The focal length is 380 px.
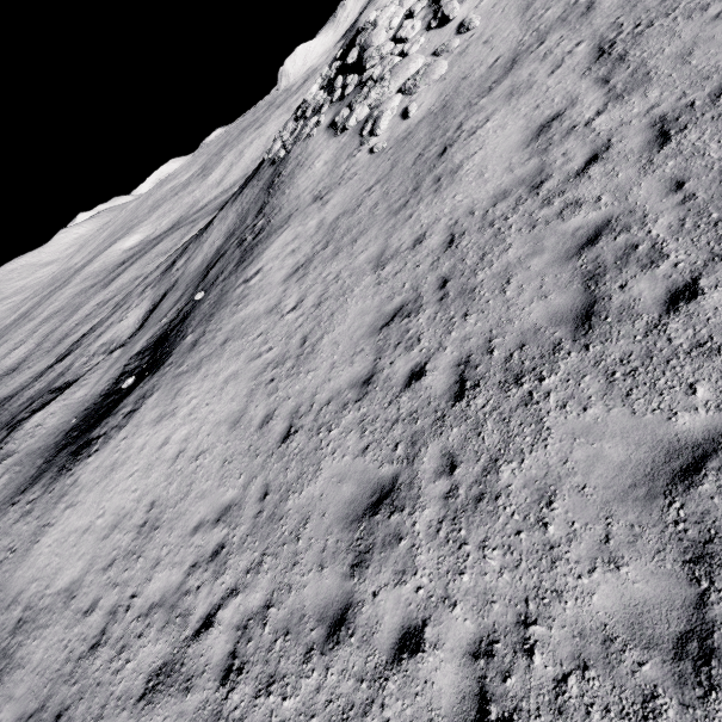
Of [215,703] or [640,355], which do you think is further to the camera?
[215,703]

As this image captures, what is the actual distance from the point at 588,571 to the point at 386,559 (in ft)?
8.71

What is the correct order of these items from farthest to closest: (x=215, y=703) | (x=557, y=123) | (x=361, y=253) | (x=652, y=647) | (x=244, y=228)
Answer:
1. (x=244, y=228)
2. (x=361, y=253)
3. (x=557, y=123)
4. (x=215, y=703)
5. (x=652, y=647)

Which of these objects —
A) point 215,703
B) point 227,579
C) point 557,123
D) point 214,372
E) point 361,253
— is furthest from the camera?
point 214,372

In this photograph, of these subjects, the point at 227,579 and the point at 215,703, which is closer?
the point at 215,703

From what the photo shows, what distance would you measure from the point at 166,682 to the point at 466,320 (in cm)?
839

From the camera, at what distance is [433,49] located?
15024mm

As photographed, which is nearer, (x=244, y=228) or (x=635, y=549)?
(x=635, y=549)

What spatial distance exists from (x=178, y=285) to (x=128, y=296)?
2331 centimetres

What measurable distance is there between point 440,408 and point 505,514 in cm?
202

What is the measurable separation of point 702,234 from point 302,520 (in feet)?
25.6

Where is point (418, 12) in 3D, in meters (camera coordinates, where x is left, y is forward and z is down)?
(-2.53, 16.85, -15.42)

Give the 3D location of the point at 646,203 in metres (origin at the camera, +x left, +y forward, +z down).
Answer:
(-4.77, 6.37, -2.64)

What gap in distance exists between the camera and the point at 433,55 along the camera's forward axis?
48.7ft

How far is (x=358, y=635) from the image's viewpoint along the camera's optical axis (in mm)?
5274

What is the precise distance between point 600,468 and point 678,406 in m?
1.16

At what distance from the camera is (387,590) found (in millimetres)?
5389

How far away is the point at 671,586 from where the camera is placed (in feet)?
12.4

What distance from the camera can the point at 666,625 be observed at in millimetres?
3663

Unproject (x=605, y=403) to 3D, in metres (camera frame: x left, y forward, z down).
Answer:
(-3.24, 5.05, 0.57)

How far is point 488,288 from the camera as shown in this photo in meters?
7.46

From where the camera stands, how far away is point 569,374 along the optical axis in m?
5.56

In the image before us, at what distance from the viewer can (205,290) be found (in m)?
18.8
